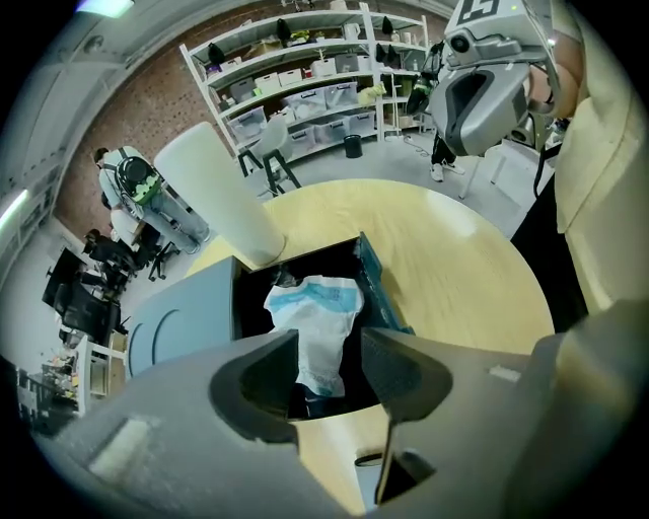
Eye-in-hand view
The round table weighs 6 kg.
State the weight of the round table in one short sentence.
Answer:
The round table weighs 6 kg.
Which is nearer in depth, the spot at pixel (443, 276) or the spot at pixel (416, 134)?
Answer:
the spot at pixel (443, 276)
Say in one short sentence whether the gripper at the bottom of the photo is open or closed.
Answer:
The gripper is open.
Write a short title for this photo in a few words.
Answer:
Gripper over a box on a round table
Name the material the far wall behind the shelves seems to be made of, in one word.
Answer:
Brick
